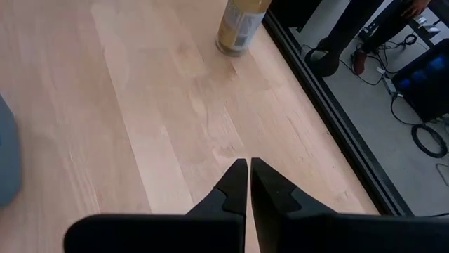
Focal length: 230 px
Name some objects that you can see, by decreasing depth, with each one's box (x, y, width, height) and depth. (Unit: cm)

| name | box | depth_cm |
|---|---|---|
| black cable | [377, 32, 50, 42] | 229.5 |
| power strip | [377, 67, 20, 29] | 193.4 |
| blue-gray plastic object | [0, 96, 22, 111] | 19.7 |

